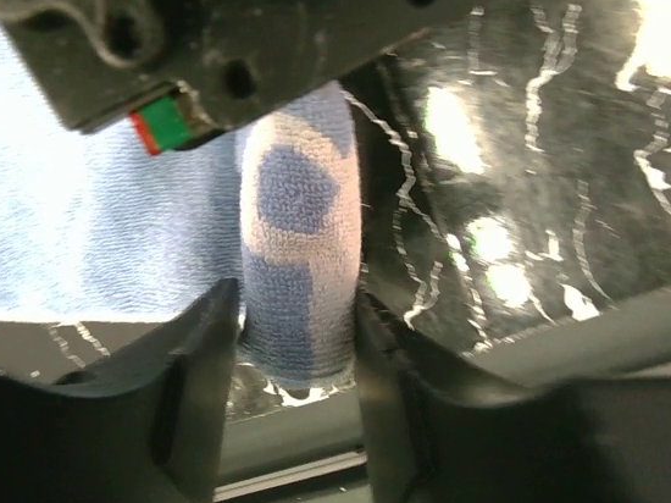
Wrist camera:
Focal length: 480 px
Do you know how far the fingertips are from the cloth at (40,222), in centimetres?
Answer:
9.1
